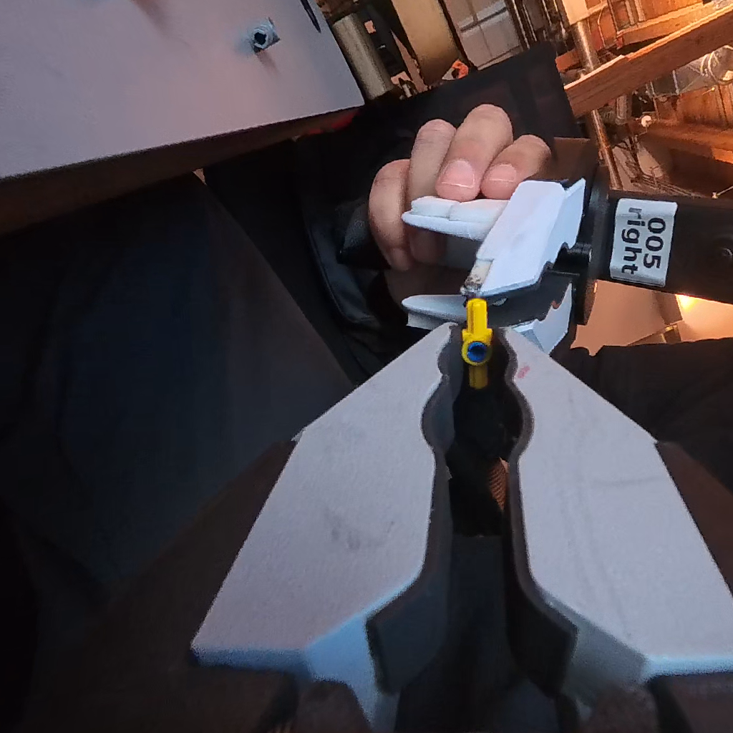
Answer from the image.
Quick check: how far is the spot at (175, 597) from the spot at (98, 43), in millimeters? approx 87 millimeters
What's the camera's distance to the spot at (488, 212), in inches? About 7.7 inches from the camera.
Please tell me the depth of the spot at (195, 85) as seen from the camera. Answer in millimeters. I'd estimate 137 millimeters.
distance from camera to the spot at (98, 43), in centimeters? Around 10.5 centimeters.
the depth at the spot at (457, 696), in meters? It's 0.222 meters away.
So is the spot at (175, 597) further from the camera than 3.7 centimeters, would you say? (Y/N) Y
